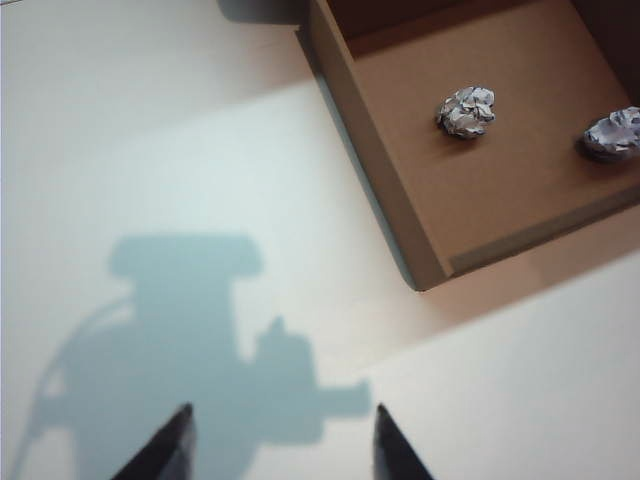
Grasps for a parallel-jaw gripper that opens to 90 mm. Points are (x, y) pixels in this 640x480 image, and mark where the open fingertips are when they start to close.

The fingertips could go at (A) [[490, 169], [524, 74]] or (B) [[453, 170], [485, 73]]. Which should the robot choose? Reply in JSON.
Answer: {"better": "B", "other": "misses"}

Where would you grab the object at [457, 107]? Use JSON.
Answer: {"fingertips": [[427, 95], [495, 141]]}

